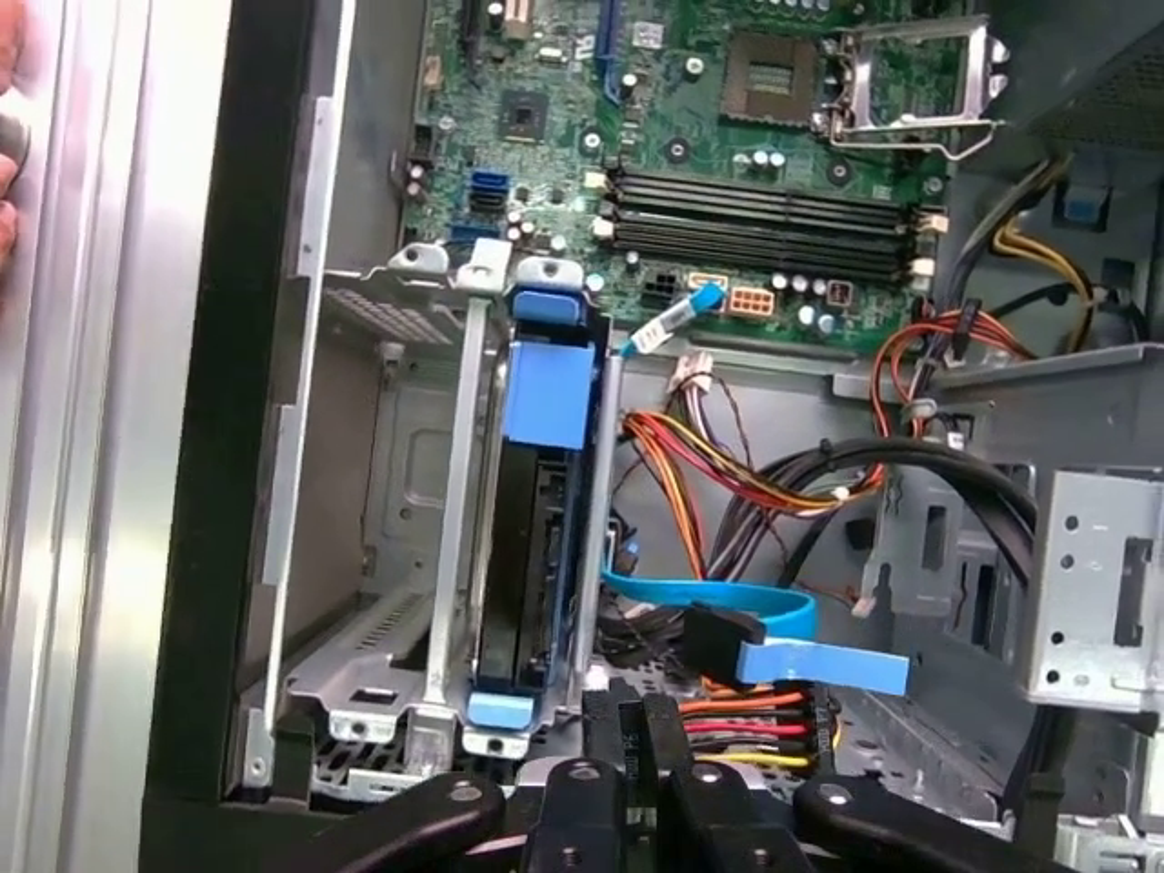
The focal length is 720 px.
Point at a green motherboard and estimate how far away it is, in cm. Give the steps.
Location: (728, 111)
Edge pixels: (412, 156), (946, 178)
Size in pixels = √((946 - 412)² + (178 - 156)²) = 534 px
Physical size ≈ 24.5 cm
Depth = focal length × physical size / size in pixels = 720 × 24.5 / 534 = 33.0 cm
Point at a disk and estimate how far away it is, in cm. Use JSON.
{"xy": [519, 581], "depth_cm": 19.2}
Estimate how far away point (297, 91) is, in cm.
17.0
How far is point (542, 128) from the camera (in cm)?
32.8
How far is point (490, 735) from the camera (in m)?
0.187
